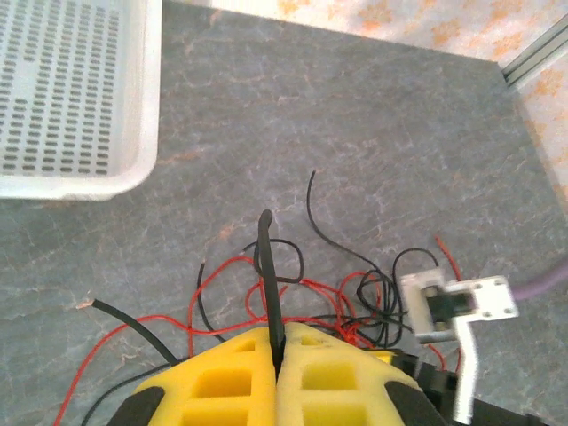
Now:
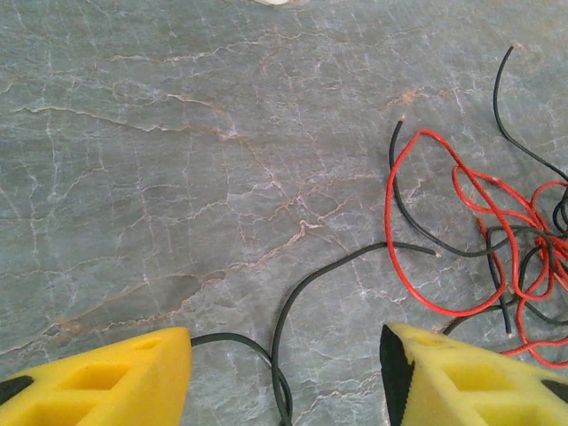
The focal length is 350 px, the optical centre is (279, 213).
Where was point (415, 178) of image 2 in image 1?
[225, 298]
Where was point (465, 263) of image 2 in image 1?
hidden
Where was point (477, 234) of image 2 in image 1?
hidden
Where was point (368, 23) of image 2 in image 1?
[194, 180]
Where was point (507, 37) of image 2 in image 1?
[338, 143]
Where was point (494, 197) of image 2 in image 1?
[303, 294]
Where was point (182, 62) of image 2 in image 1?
[38, 263]
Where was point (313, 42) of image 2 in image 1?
[143, 213]
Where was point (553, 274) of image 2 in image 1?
hidden
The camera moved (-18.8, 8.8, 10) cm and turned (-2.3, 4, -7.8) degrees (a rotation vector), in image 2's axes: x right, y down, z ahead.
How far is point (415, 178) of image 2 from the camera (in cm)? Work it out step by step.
Match in image 1: (225, 298)
Lens distortion: small
Without the rotation = (225, 298) rotated by (2.3, -4, 7.8) degrees = (190, 275)
Shift in x = 190 − 415 = -225 px
Pixels from centre = 190 − 279 = -89 px
Depth = (focal length × move right − pixels from centre × move ahead) / shift = (350 × (-18.8) − (-89) × 10) / (-225) = (-6580 − (-890)) / (-225) = -5690 / (-225) = 25.3 cm
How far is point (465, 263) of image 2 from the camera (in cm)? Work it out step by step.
Match in image 1: hidden, so can't triangulate
Depth ≈ 24.8 cm
